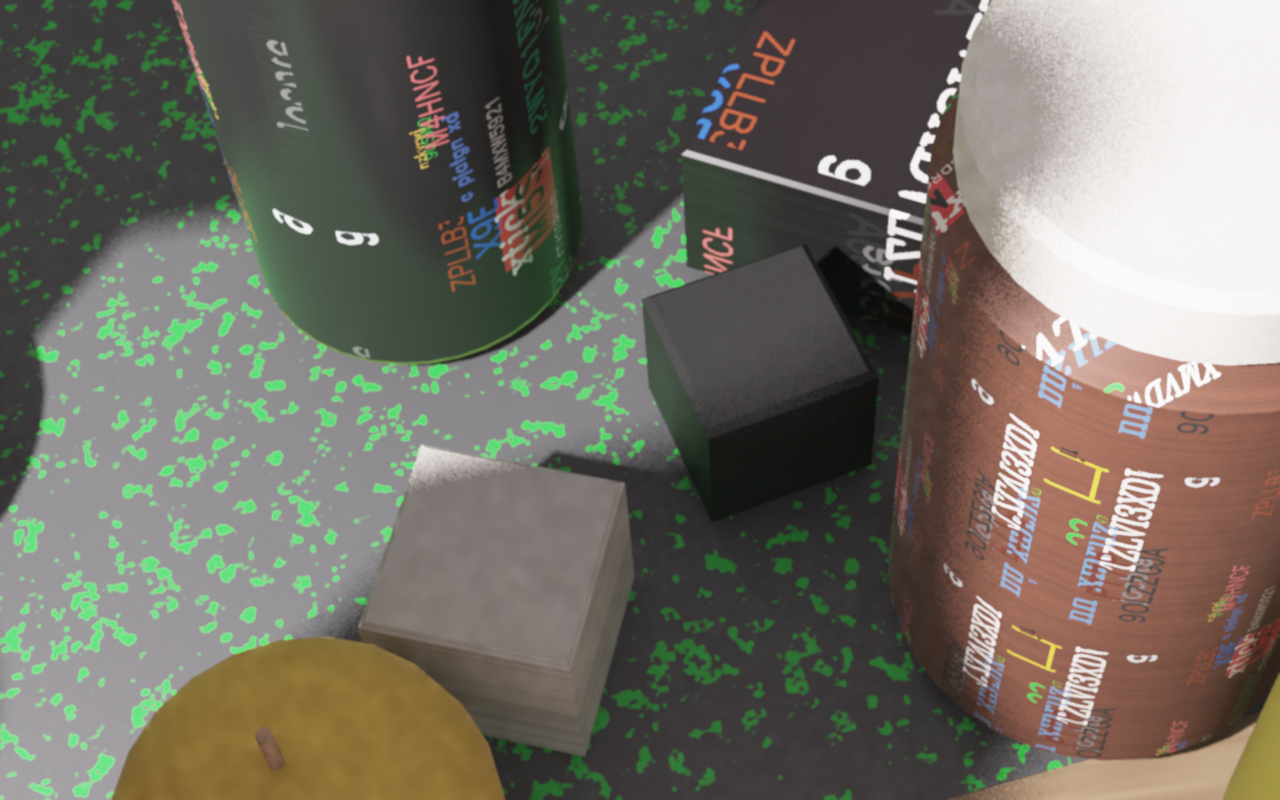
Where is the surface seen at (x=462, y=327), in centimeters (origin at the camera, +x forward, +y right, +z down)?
(41.7, -3.4, -1.4)

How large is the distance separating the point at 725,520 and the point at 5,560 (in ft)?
0.45

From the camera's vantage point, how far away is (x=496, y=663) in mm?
357

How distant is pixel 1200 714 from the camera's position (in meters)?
0.36

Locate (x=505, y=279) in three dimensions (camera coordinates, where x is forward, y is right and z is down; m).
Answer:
(0.412, -0.025, -0.023)

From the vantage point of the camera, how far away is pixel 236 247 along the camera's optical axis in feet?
1.47

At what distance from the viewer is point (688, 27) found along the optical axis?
18.64 inches

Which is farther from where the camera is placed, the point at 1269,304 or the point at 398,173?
the point at 398,173

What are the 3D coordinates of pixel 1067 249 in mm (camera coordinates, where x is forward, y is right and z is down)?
(269, 53, -19)

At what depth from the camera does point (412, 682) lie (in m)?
0.34

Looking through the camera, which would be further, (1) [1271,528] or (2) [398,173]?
(2) [398,173]

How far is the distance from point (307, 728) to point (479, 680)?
4.5cm

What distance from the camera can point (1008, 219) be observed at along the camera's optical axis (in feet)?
0.90

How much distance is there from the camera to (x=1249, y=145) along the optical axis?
0.904 ft

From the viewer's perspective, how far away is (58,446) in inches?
16.64

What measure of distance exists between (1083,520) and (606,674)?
0.364 ft

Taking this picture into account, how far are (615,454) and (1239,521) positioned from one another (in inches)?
5.66

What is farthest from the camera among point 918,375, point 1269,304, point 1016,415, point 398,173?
point 398,173

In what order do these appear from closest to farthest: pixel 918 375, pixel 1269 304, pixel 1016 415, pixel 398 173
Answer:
pixel 1269 304
pixel 1016 415
pixel 918 375
pixel 398 173

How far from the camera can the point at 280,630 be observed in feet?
1.31

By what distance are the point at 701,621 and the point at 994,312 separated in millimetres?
126

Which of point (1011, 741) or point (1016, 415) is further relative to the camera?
point (1011, 741)

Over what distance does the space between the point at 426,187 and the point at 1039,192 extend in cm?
13.8
